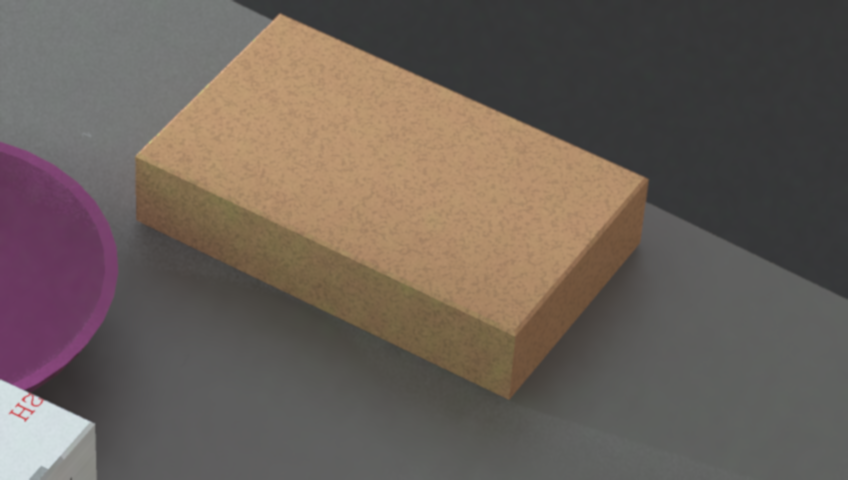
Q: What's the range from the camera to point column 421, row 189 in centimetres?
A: Roughly 81.9 cm.
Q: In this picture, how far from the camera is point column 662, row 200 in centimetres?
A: Roughly 221.2 cm.
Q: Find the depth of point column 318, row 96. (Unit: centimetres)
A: Roughly 84.0 cm.
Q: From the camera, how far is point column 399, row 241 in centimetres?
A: Roughly 80.6 cm.
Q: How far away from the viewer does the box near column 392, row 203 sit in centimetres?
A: Roughly 81.5 cm.
